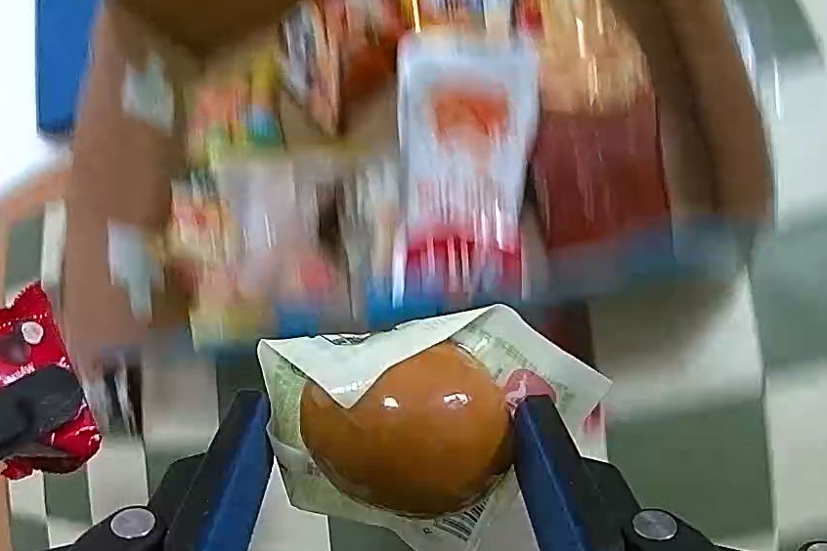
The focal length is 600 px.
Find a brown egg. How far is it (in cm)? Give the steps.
Pixel: (420, 445)
Endpoints: (319, 464), (507, 409)
Span in pixels = √((507 − 319)² + (464 − 409)²) = 196 px
True span ≈ 3.8 cm
Distance = focal length × true span ÷ span in pixels = 600 × 3.8 ÷ 196 = 11.6 cm
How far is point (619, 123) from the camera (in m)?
0.26
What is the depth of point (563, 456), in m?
0.09
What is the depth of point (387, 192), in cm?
32.4
